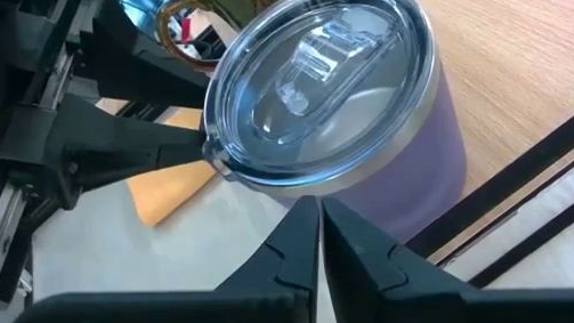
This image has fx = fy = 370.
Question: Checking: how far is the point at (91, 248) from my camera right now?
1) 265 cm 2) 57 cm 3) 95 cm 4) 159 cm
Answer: 2)

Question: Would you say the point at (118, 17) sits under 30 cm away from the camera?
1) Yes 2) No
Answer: 1)

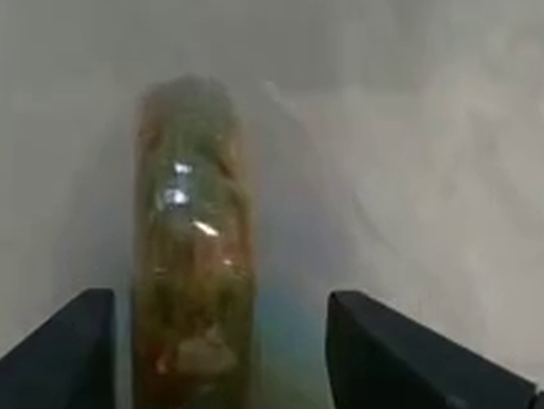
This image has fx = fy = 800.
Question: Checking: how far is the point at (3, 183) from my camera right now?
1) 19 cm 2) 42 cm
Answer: 1)

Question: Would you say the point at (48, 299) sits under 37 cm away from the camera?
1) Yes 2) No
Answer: 1)

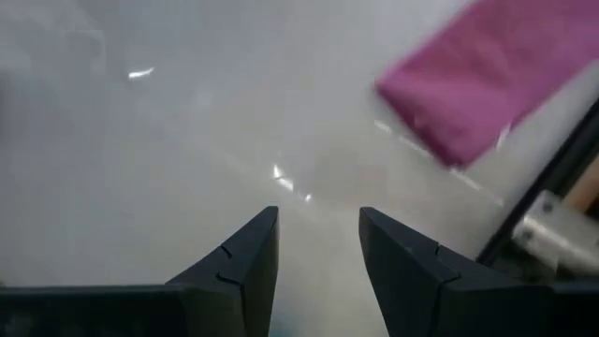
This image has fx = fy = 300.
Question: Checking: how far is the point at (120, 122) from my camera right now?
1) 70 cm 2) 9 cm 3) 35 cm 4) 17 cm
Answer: 3)

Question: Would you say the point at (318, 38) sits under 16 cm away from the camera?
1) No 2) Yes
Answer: 1)

